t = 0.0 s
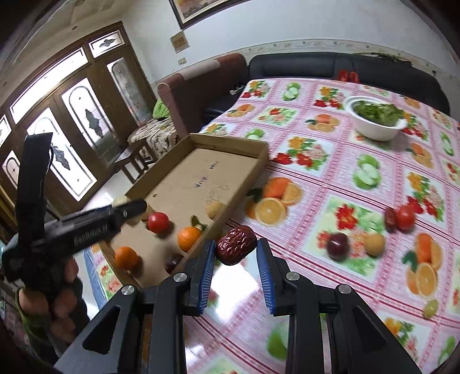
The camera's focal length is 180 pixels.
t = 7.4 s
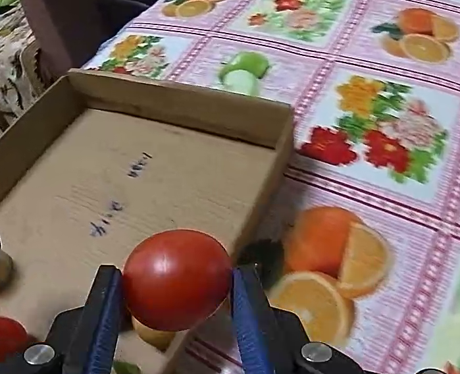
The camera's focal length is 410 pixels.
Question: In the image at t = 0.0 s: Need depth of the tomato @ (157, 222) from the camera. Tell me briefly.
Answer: The distance between the lens and the tomato @ (157, 222) is 23.8 cm.

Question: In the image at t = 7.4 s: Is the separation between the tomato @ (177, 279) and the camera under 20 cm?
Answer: yes

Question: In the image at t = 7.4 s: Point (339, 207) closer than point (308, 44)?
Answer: yes

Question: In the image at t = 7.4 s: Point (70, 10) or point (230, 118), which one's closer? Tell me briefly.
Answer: Of point (70, 10) and point (230, 118), the one nearer the lens is point (230, 118).

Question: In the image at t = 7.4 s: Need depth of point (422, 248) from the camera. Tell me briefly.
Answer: The range from the camera to point (422, 248) is 20.2 cm.

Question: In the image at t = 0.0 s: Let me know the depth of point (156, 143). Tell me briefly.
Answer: The estimated depth of point (156, 143) from the camera is 177.2 cm.

